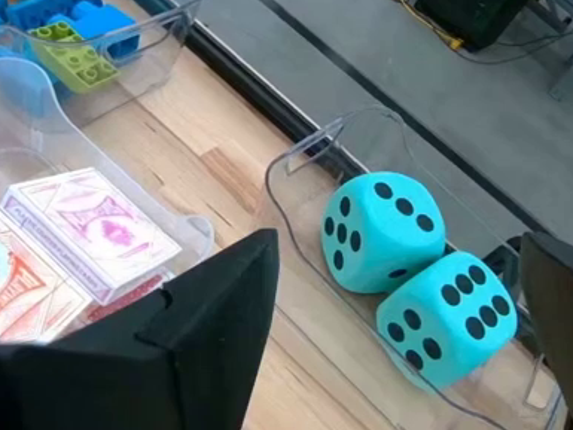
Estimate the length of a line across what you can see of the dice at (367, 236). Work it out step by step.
Real span ~ 10.5 cm
Edge pixels: (326, 257), (435, 203)
Span in the image = sqrt((435 - 326)**2 + (257 - 203)**2) = 122 px
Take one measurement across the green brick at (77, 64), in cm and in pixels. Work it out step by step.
Real span ~ 6.9 cm
Edge pixels: (37, 28), (100, 85)
Span in the image = sqrt((100 - 37)**2 + (85 - 28)**2) = 85 px
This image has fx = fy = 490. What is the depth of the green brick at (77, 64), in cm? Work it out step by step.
Distance = focal length * real span / span in the image = 490 * 6.9 / 85 = 39.8 cm
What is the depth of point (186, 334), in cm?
6.3
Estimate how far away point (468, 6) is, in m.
2.771
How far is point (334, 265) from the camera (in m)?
0.418
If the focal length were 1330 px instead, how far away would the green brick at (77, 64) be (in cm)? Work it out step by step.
Distance = focal length * real span / span in the image = 1330 * 6.9 / 85 = 108.0 cm
